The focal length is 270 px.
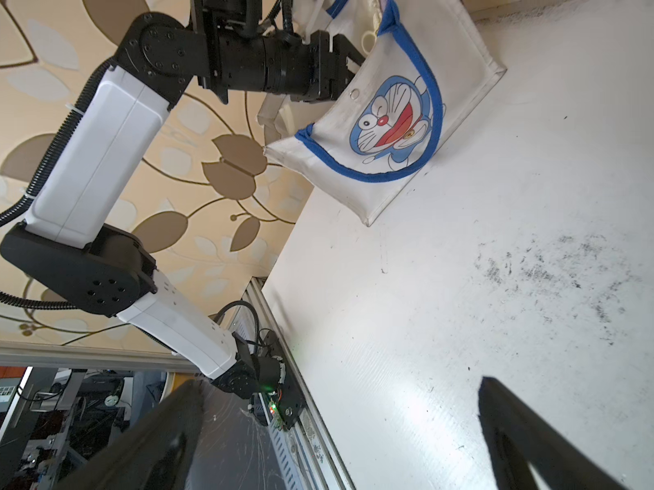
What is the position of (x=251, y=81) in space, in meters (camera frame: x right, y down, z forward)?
(-0.092, -0.188, 0.338)

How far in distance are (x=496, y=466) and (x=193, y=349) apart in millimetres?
458

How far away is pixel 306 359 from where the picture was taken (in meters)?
0.564

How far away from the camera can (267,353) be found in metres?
0.646

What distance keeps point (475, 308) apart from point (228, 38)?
42.1cm

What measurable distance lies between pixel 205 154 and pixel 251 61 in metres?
0.385

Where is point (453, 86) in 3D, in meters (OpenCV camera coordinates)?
(0.193, -0.224, 0.406)

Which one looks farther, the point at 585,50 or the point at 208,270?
the point at 208,270

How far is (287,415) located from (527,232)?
0.503m

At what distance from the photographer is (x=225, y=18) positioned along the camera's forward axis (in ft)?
0.998

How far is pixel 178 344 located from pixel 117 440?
411mm

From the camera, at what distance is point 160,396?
2.802 ft

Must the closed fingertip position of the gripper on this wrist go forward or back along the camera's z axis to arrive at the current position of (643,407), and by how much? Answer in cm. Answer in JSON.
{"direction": "forward", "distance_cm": 12.6}

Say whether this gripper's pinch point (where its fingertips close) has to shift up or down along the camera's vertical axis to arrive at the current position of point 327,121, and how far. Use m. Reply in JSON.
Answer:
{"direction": "up", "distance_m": 0.195}

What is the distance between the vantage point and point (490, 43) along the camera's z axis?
43.7cm

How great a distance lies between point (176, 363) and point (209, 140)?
59.6cm

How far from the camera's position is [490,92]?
1.356 ft

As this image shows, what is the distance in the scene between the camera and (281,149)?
398mm

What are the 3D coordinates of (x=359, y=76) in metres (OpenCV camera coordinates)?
(0.039, -0.187, 0.323)

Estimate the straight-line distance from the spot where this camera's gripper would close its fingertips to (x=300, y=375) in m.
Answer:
0.515

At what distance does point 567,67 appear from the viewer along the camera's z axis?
338 mm

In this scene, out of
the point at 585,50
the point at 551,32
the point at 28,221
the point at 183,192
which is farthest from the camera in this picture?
the point at 183,192

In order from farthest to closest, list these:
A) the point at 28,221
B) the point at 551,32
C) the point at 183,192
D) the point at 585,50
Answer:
the point at 183,192, the point at 551,32, the point at 585,50, the point at 28,221

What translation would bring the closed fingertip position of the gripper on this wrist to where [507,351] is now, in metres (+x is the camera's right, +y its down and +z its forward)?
(0.200, 0.063, 0.209)

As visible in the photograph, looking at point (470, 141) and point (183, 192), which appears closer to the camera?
point (470, 141)

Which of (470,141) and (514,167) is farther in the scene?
(470,141)

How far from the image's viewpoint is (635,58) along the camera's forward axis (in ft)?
0.946
